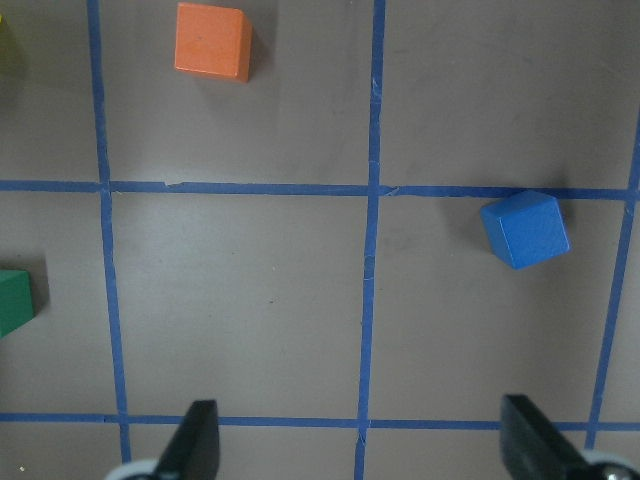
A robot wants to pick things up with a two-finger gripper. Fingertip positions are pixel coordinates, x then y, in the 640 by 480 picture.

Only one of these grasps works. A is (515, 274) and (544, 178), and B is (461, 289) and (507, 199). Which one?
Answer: A

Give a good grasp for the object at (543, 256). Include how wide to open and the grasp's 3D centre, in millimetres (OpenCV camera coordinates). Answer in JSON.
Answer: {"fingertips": [[477, 244], [564, 213]], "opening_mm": 78, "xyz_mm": [174, -10, 408]}

